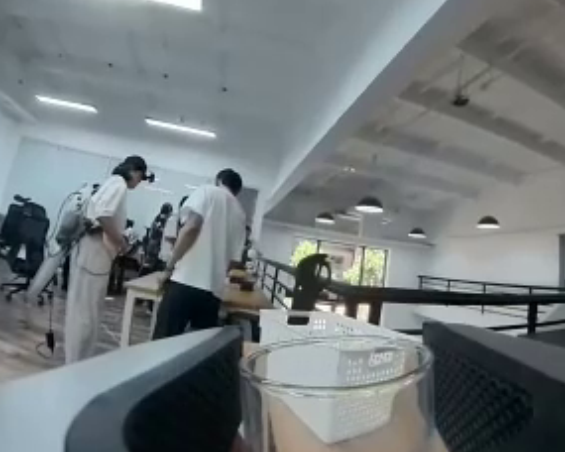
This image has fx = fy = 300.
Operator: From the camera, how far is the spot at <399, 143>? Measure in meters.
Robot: About 5.680 m
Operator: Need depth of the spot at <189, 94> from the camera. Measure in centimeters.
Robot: About 536.0 cm
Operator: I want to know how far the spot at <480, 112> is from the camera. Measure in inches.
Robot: About 163.6 in
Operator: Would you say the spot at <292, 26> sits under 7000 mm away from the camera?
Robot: Yep
